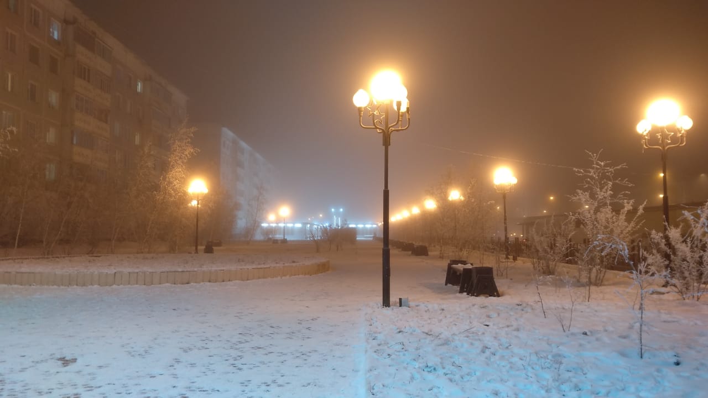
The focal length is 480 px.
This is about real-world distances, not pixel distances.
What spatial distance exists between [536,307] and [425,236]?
3855cm

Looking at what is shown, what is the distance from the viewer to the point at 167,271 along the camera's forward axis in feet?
43.4

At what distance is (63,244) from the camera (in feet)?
89.7

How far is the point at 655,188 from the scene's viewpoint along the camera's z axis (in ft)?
171

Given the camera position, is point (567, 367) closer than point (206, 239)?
Yes

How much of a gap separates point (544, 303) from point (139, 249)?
21347 mm

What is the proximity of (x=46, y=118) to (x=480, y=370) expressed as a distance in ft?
121

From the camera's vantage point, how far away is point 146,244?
25.0 m

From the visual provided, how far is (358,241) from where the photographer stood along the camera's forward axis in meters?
70.6

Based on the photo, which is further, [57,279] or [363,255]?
[363,255]

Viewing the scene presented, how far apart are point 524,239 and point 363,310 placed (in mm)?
28505

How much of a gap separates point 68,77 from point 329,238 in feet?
74.3

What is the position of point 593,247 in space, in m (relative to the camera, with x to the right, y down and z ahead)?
(5.92, 1.21, 11.92)

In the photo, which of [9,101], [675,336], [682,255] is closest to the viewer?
[675,336]

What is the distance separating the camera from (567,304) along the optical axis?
874cm

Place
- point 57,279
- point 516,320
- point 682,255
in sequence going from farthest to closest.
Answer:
point 57,279 > point 682,255 > point 516,320

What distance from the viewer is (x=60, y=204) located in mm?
21984

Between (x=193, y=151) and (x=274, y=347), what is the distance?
2286cm

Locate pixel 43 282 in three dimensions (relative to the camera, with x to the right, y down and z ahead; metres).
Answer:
(-8.05, 2.17, 12.48)

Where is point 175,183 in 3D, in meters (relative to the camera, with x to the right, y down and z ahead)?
(-9.00, -0.79, 24.22)

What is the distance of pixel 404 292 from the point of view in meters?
12.2

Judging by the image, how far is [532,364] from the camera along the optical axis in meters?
5.02

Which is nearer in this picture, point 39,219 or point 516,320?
point 516,320
